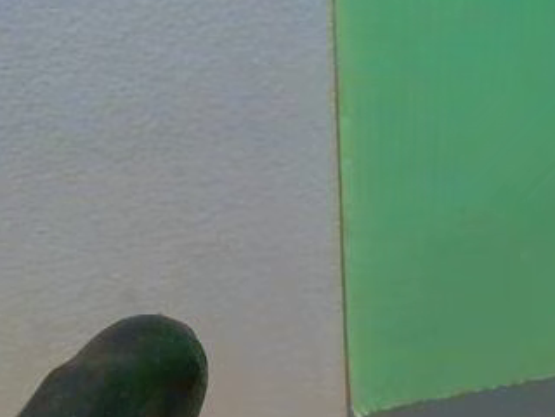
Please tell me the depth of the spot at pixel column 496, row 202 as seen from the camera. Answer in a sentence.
It's roughly 23.8 cm from the lens.
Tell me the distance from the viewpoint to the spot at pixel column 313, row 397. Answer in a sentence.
I'd estimate 28.2 cm.
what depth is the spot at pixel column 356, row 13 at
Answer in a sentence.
It's roughly 20.2 cm from the lens.
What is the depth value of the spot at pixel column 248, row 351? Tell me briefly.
26.6 cm, roughly.
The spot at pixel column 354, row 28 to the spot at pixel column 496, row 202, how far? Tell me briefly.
Estimated: 7.9 cm.
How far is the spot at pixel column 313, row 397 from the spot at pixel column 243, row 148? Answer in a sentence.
It comes to 11.4 cm.
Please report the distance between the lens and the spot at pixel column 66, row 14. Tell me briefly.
Looks like 19.9 cm.
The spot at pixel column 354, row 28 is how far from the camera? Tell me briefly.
Somewhere near 20.4 cm.
